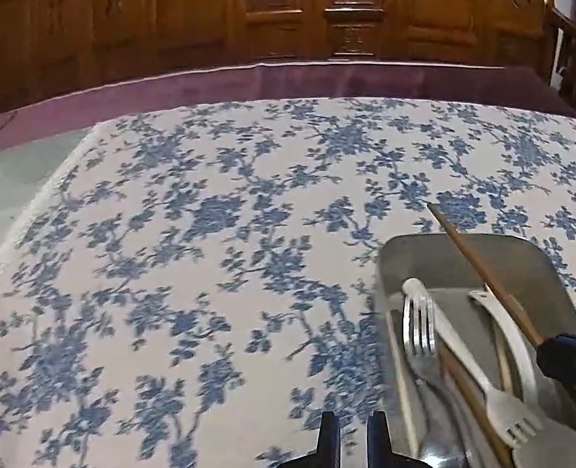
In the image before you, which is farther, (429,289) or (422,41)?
(422,41)

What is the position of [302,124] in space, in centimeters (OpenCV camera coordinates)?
(1.6, -14.2, 54.7)

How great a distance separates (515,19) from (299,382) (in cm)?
126.3

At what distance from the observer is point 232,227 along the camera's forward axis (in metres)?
0.389

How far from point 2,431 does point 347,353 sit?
0.260 metres

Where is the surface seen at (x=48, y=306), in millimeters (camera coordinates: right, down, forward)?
(-212, 52, 333)

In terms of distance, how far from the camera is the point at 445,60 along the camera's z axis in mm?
1127

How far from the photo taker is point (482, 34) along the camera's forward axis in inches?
42.52

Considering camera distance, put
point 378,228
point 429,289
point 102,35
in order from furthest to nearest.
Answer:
point 102,35
point 378,228
point 429,289

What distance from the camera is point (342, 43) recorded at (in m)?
1.143

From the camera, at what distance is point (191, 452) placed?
0.744 feet

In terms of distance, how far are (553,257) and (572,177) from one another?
17.6cm

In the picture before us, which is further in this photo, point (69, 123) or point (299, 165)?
point (69, 123)

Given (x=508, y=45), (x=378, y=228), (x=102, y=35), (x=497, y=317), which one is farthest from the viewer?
(x=102, y=35)

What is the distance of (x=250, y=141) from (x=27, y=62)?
1.208 m

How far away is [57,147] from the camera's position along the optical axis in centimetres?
60.0

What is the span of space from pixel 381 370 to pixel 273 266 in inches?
4.98

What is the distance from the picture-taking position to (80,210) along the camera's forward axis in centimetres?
44.5

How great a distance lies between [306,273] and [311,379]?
0.097m

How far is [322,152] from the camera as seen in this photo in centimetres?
48.6

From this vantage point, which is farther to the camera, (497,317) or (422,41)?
(422,41)

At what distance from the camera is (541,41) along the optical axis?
1.056 m

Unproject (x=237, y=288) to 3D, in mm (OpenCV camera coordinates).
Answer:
(-39, 41, 329)
